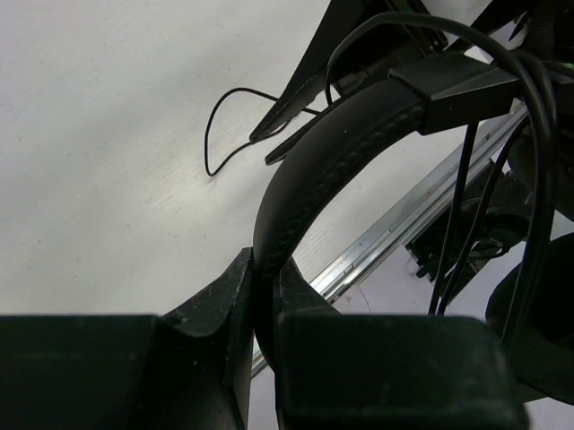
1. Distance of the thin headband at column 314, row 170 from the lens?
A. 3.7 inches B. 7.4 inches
A
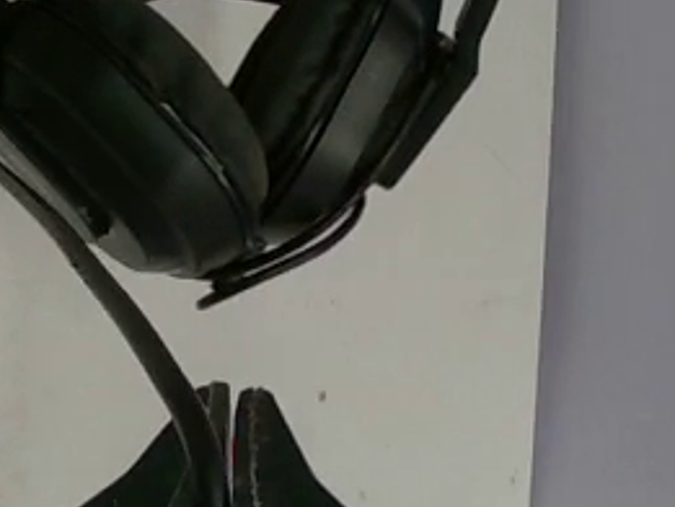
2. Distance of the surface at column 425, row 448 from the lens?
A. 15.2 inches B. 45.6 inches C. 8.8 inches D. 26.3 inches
D
